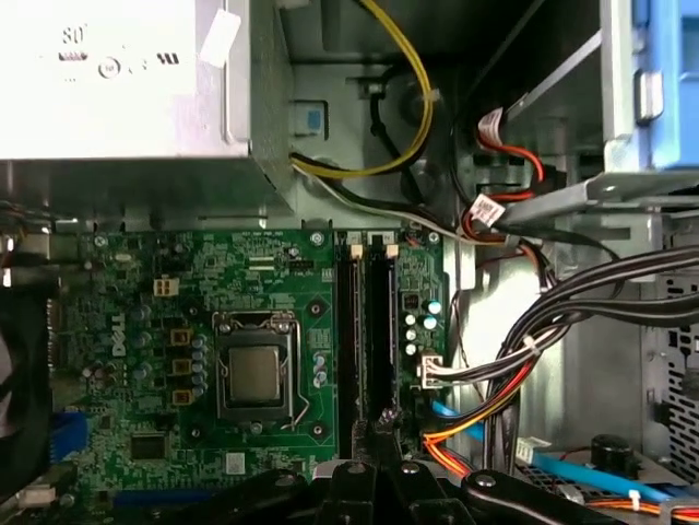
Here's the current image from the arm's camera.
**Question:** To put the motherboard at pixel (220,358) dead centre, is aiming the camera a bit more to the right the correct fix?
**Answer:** No.

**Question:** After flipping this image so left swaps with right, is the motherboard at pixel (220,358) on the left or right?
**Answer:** Right.

